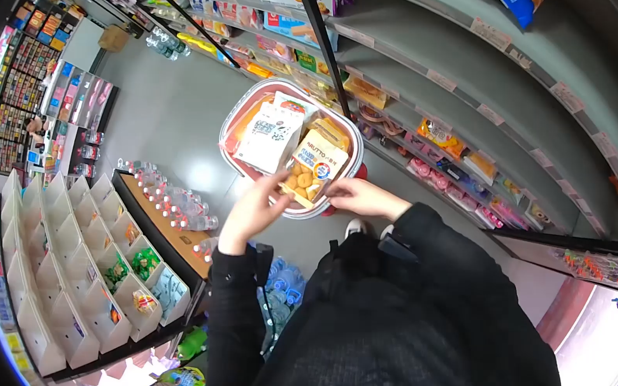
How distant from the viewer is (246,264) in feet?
1.126

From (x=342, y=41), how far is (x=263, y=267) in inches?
23.42

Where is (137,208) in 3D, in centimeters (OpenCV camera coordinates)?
(-108.2, 12.0, 121.9)

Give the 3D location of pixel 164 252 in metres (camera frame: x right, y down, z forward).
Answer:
(-0.794, 0.341, 1.111)

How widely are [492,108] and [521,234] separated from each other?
2.665 ft

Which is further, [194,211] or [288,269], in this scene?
[194,211]

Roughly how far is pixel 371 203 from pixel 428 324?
0.196m

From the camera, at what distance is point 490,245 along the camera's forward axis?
1.153 metres

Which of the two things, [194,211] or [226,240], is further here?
[194,211]

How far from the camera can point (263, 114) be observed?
0.602 meters

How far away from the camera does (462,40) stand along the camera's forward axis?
0.299 meters

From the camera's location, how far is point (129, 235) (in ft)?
4.069

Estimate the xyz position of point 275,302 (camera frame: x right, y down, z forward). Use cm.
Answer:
(-17.4, 55.6, 111.5)

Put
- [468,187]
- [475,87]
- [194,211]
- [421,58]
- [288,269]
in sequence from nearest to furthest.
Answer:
[475,87]
[421,58]
[468,187]
[288,269]
[194,211]

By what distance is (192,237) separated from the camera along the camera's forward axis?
1.402m

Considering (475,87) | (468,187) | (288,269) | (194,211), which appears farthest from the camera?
(194,211)

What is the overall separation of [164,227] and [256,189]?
123.2 centimetres

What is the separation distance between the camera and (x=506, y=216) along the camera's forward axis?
0.719 metres

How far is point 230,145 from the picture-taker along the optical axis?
0.681 m

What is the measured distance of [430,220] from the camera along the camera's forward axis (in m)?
0.312

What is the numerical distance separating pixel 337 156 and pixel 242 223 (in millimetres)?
349

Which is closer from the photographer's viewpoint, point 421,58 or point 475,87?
point 475,87

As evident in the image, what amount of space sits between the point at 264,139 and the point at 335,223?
920 millimetres
